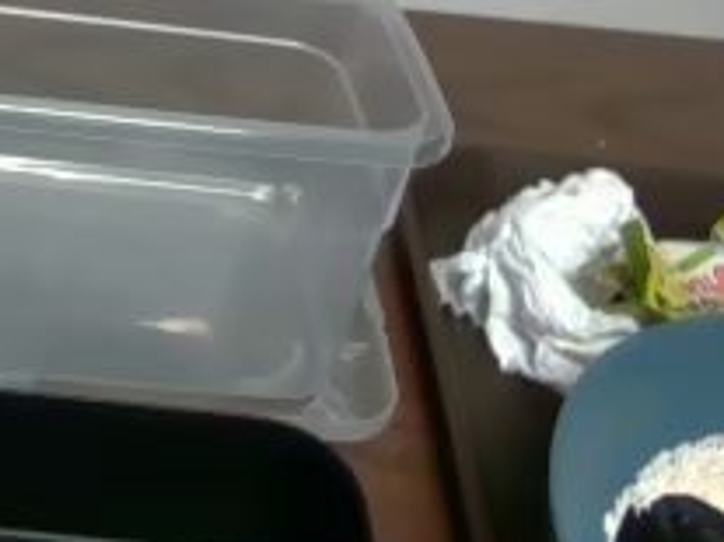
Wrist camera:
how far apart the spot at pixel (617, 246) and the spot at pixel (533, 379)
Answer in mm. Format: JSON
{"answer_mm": 54}
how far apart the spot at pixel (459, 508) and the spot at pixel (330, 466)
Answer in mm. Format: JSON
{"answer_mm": 71}
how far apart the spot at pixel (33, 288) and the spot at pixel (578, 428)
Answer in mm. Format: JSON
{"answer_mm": 153}
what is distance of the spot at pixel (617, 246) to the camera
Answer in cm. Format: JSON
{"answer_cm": 40.6}
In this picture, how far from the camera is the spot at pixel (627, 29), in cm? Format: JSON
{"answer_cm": 66.9}
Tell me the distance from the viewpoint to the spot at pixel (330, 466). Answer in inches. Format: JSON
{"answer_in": 11.2}
